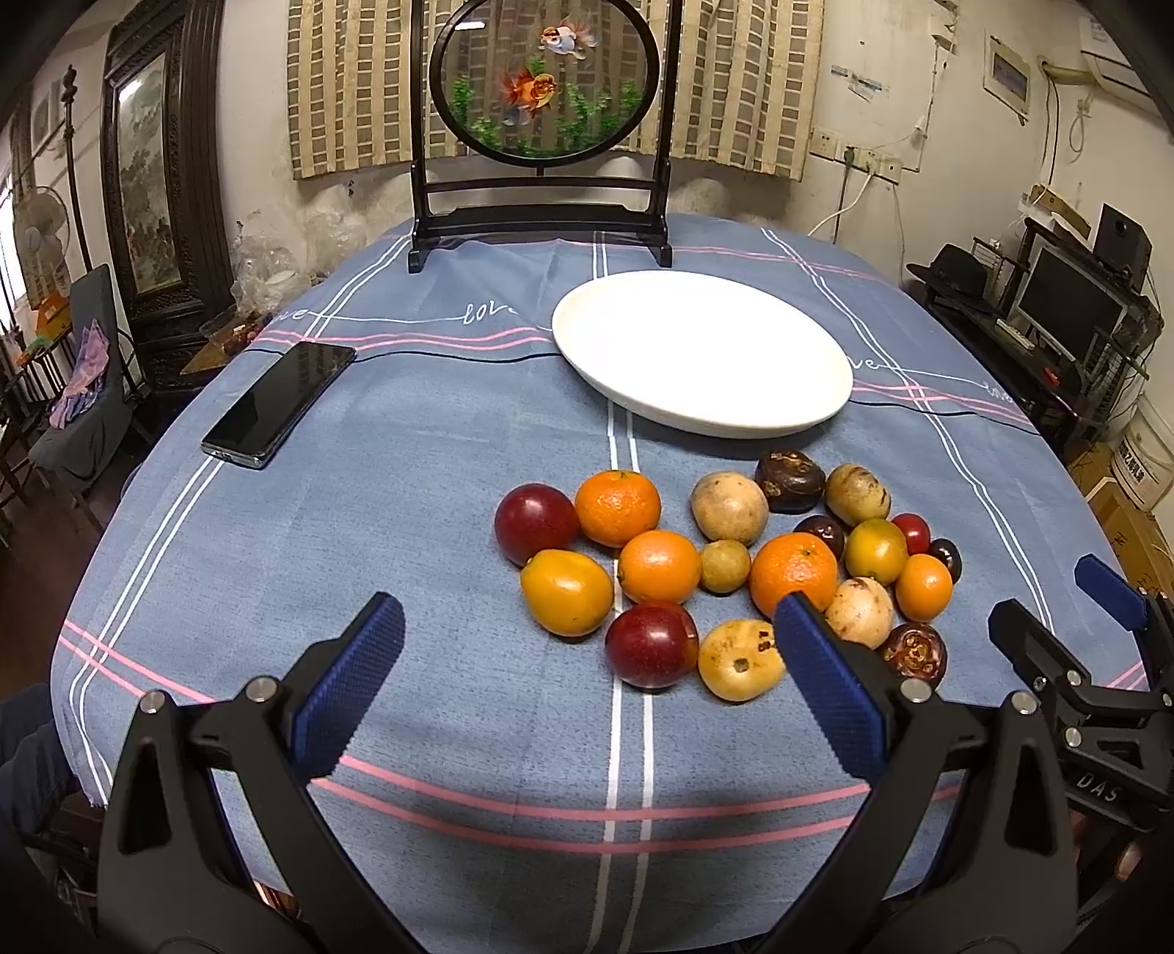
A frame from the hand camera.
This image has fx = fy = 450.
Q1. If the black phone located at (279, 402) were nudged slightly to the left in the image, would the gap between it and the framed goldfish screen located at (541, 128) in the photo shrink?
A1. No

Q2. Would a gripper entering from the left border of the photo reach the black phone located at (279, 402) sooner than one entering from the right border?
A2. Yes

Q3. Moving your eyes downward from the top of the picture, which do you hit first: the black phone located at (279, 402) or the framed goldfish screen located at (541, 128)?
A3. The framed goldfish screen

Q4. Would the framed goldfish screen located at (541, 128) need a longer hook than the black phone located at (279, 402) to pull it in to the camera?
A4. Yes

